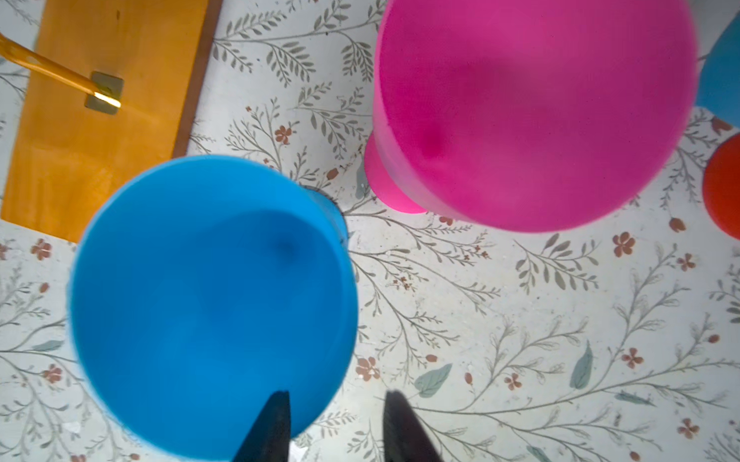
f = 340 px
<question>I'd like the distance from the camera to the spot at (337, 59).
(A) 0.14 m
(B) 0.44 m
(C) 0.25 m</question>
<answer>(C) 0.25 m</answer>
<question>Between the spot at (596, 179) and the spot at (623, 418), which is at greater depth?
(A) the spot at (596, 179)
(B) the spot at (623, 418)</question>
<answer>(B) the spot at (623, 418)</answer>
<question>Depth reading at the spot at (106, 66)?
(A) 0.84 m
(B) 1.64 m
(C) 0.43 m
(D) 0.22 m</question>
<answer>(D) 0.22 m</answer>
<question>I need the actual distance from the spot at (623, 418) to the spot at (109, 58), not the on-screen one.
(A) 0.45 m
(B) 0.24 m
(C) 0.07 m
(D) 0.12 m</question>
<answer>(A) 0.45 m</answer>
<question>the camera and the spot at (109, 58) more than 0.36 m apart?
(A) No
(B) Yes</question>
<answer>(A) No</answer>
<question>depth from camera for the spot at (681, 82)
(A) 0.07 m
(B) 0.04 m
(C) 0.03 m
(D) 0.10 m</question>
<answer>(D) 0.10 m</answer>
